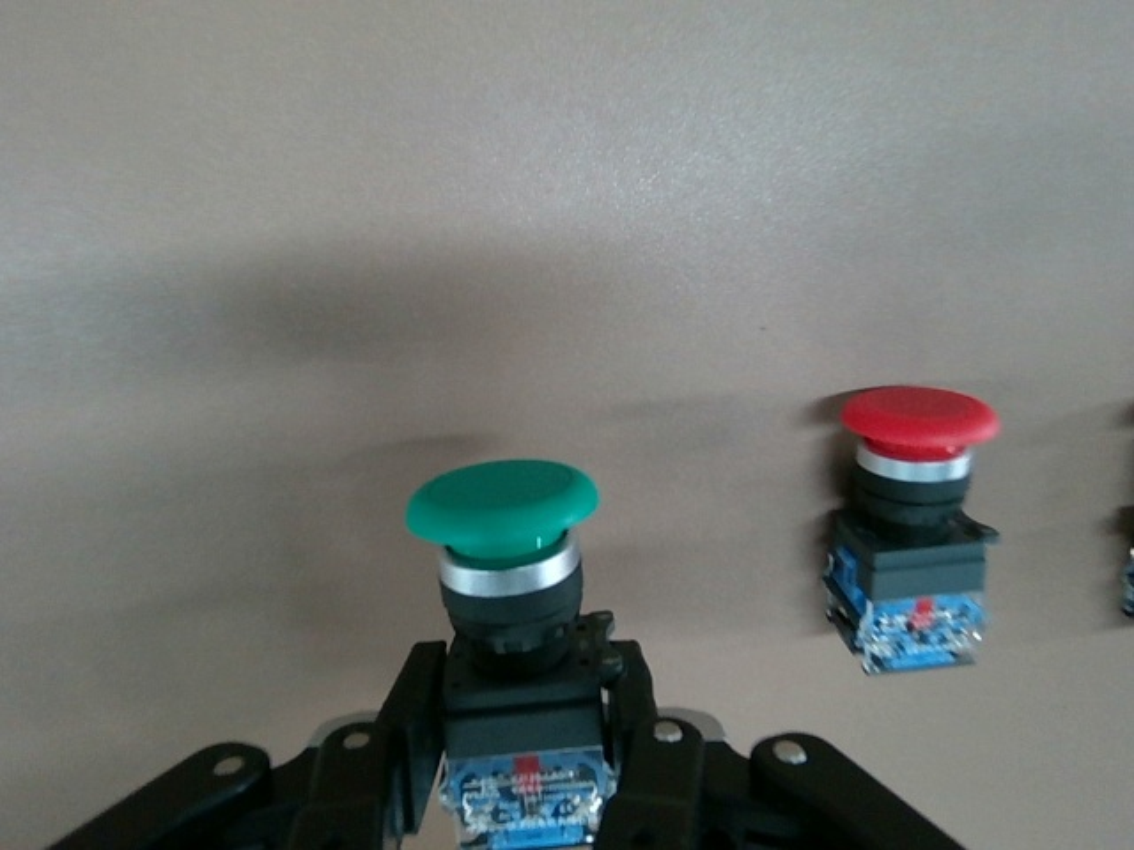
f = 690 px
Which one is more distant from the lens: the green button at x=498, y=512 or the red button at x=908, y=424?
The red button

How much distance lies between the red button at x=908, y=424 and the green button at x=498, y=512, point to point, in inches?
~4.2in

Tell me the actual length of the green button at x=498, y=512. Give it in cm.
~3.8cm

